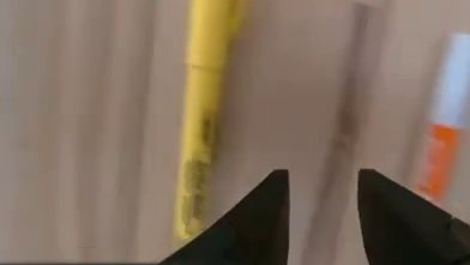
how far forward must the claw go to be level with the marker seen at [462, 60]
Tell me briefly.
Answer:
1.2 inches.
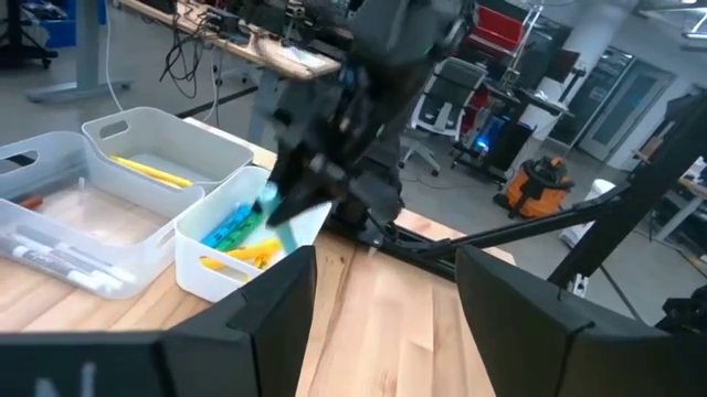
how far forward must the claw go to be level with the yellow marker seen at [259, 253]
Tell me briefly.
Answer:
12.4 inches.
